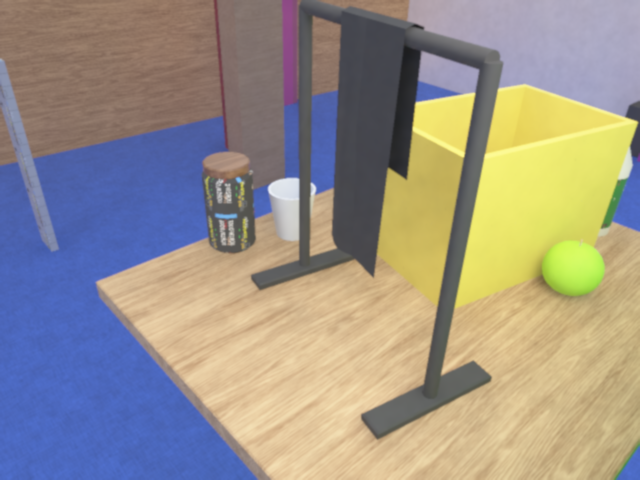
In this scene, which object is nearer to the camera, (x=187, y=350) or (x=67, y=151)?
(x=187, y=350)

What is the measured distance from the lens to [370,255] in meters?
0.575

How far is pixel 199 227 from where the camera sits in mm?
2568

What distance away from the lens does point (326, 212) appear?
940 millimetres

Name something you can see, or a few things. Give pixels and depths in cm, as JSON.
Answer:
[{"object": "jar", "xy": [229, 202], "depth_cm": 76.9}]

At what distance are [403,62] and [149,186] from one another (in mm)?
2648

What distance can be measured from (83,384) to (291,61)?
299.9cm

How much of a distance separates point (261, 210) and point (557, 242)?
81.33 inches

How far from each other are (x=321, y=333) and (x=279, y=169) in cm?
238.0

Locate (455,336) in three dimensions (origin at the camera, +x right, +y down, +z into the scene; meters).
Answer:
(0.173, 0.123, 0.672)

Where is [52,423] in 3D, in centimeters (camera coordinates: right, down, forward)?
(-80.4, 55.1, 158.6)

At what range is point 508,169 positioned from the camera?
2.075ft

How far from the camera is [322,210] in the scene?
0.946 metres

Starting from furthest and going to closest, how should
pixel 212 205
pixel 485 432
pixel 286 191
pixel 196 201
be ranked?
1. pixel 196 201
2. pixel 286 191
3. pixel 212 205
4. pixel 485 432

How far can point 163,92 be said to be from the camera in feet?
11.710

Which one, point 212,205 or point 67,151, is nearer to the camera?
point 212,205

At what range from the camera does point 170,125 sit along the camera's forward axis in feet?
12.153

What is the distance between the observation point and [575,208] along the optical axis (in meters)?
0.748
